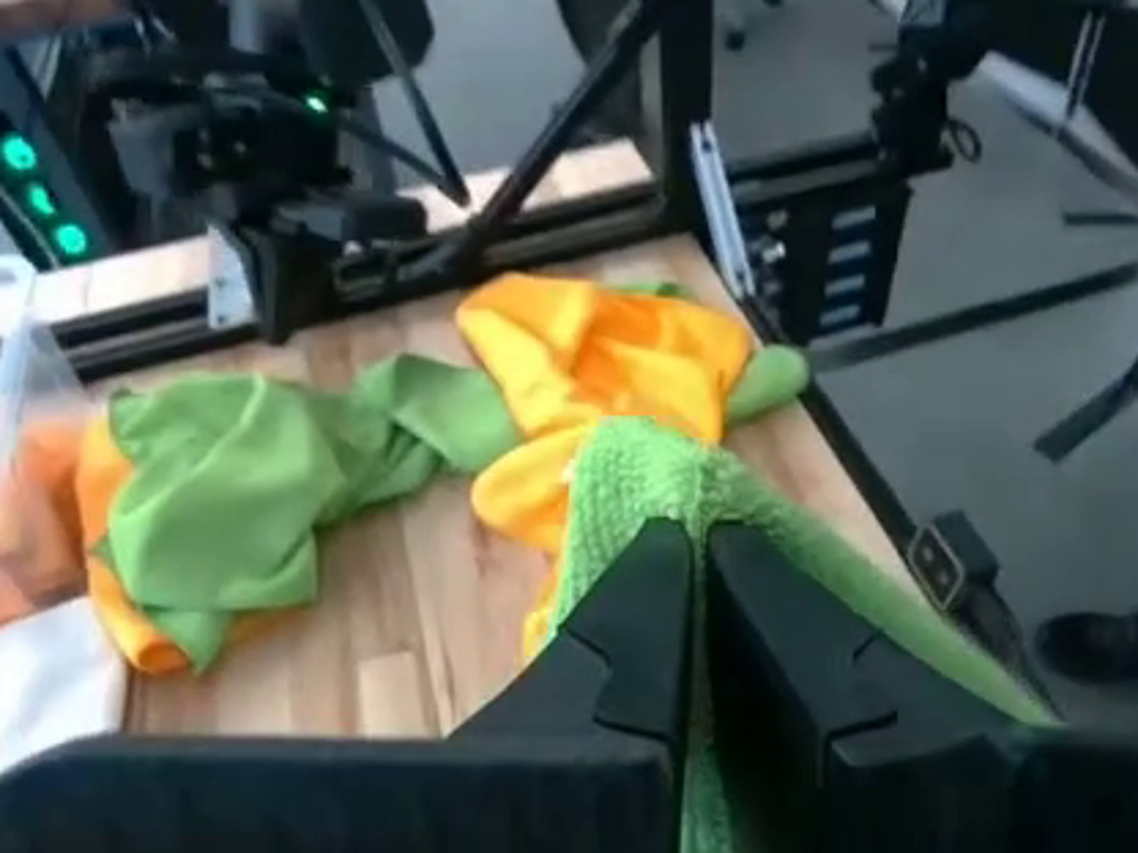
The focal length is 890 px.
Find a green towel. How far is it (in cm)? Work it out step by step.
Location: (263, 455)
Edges: (114, 568), (412, 355)
Size in the image = √((412 - 114)² + (568 - 355)²) = 366 px
Actual size ≈ 25.4 cm
Distance from the camera = focal length · actual size / size in the image = 890 · 25.4 / 366 = 61.8 cm
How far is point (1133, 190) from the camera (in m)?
2.41
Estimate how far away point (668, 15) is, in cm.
69.9
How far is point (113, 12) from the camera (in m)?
1.50
